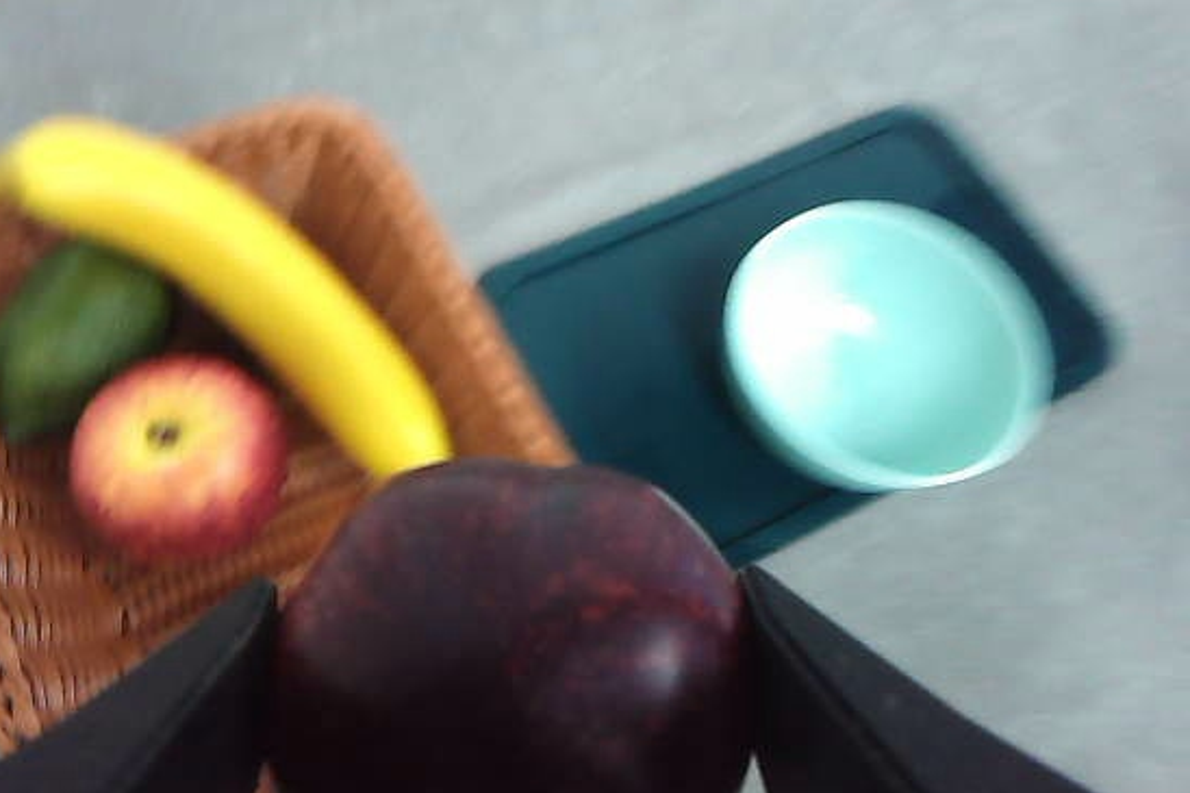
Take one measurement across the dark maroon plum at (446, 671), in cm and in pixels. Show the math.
Actual size ~ 5.0 cm
Edges: (274, 671), (745, 671)
Size in pixels = 745 - 274 = 471 px
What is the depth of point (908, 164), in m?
0.49
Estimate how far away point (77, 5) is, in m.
0.48
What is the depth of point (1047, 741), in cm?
38.1
